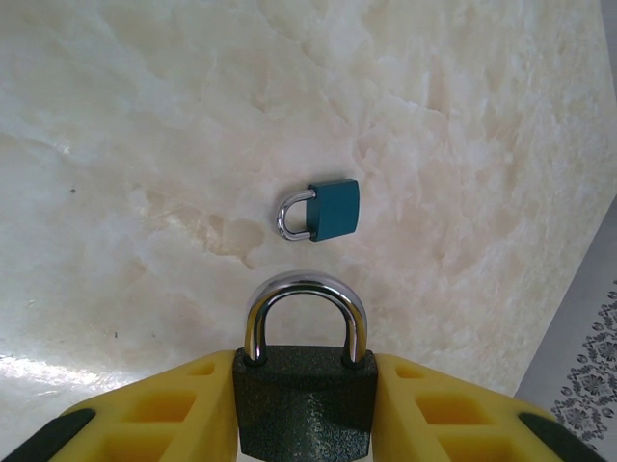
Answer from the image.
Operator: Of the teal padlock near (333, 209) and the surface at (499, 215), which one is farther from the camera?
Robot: the surface at (499, 215)
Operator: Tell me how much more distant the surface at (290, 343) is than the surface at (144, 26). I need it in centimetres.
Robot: approx. 10.7 cm
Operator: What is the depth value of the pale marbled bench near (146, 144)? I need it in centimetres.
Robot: approx. 18.2 cm
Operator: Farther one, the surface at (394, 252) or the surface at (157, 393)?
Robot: the surface at (394, 252)
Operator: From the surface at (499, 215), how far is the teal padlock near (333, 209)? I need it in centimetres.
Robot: approx. 25.6 cm
